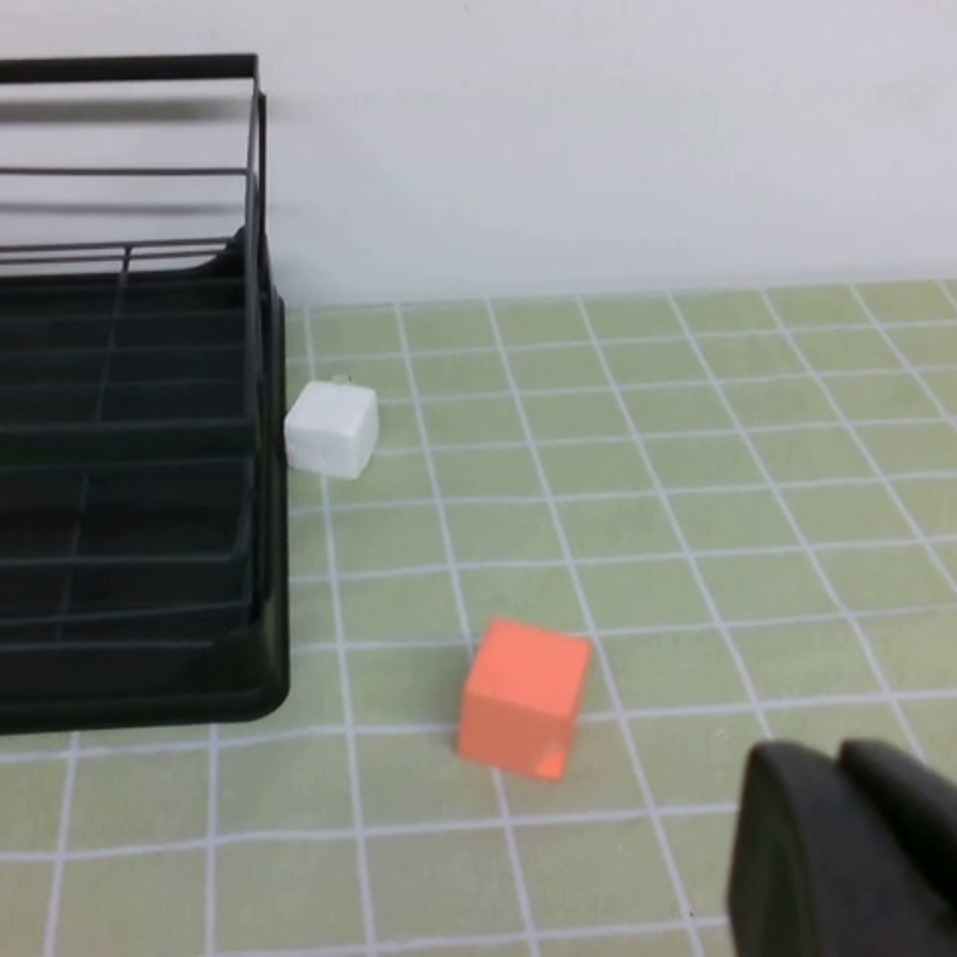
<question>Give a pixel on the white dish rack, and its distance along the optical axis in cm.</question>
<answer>I can't find the white dish rack in this picture.</answer>
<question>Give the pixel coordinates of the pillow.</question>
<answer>I can't tell, because I don't see any pillow.</answer>
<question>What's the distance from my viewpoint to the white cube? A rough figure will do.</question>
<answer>51 cm</answer>
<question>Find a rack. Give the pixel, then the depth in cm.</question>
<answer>(12, 501), 48 cm</answer>
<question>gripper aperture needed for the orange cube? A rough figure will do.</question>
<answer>4 cm</answer>
